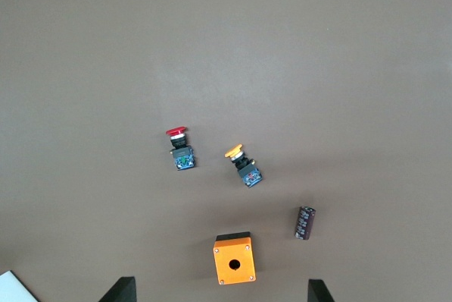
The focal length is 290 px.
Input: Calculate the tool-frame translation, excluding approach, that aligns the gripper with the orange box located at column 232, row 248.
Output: Left by 0.3 inches, down by 4.5 inches
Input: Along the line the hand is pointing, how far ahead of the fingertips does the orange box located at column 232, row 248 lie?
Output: 14.7 inches
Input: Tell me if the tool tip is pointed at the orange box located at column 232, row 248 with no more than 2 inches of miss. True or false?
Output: False
